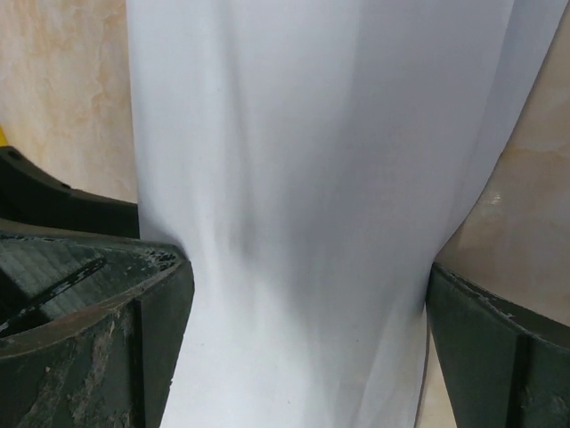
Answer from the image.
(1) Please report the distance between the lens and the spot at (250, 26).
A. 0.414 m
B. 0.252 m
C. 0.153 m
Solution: C
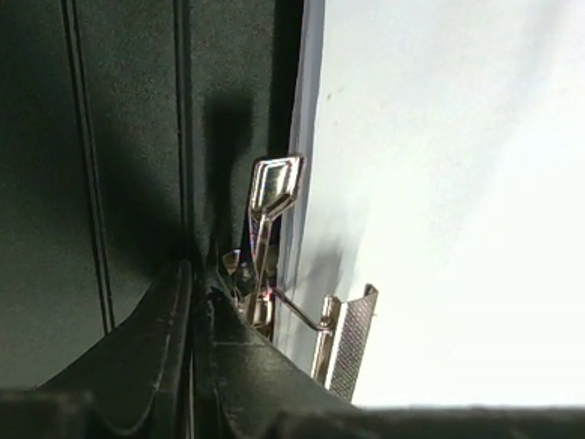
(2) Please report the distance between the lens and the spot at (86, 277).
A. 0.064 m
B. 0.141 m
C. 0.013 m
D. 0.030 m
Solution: B
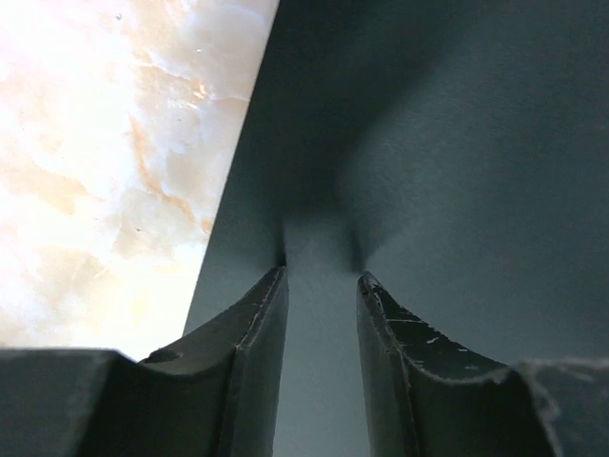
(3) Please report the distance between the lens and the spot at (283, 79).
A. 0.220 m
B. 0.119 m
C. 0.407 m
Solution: B
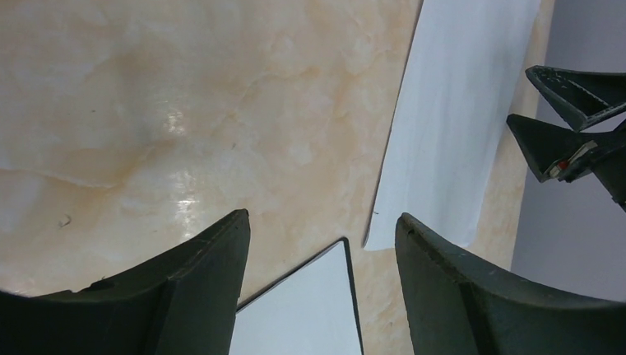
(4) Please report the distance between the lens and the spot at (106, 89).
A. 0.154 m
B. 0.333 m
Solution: A
